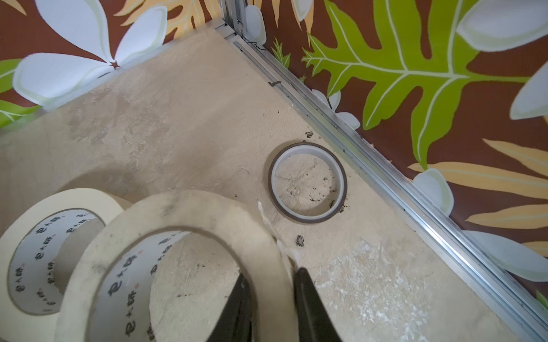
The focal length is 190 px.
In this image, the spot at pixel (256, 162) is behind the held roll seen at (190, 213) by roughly 153mm.
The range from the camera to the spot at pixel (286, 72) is 364mm.
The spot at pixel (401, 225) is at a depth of 222mm.
